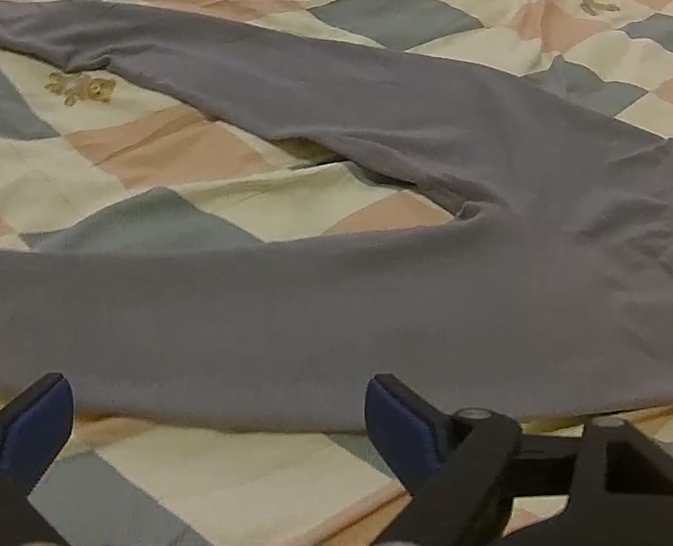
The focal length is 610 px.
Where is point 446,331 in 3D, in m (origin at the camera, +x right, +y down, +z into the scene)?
(0.090, 0.047, 0.485)

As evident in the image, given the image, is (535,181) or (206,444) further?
(535,181)

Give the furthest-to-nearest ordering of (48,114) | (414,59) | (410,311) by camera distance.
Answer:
1. (414,59)
2. (48,114)
3. (410,311)

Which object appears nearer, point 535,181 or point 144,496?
point 144,496

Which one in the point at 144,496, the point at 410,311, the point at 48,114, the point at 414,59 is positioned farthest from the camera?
the point at 414,59

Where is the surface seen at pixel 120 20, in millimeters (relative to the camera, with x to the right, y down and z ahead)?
(-252, -305, 652)

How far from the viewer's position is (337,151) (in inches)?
23.42

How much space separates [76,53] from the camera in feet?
2.02

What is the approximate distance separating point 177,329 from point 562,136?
0.46 m

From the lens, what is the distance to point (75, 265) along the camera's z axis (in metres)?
0.48

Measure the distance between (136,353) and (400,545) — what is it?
1.391 ft

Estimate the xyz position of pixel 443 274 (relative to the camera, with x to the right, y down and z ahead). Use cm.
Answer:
(9.0, 0.2, 50.7)

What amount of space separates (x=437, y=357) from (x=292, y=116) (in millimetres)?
300

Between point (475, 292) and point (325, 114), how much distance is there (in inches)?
10.00

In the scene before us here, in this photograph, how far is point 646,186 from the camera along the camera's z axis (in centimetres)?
60.7

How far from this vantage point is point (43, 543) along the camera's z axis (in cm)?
5.9

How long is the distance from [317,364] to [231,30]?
435mm

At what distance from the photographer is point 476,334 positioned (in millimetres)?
485

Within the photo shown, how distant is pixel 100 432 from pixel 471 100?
19.74 inches

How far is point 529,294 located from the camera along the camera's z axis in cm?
50.2

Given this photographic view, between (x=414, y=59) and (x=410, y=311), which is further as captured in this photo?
(x=414, y=59)

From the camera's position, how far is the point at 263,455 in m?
0.43

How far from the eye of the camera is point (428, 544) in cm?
6.7
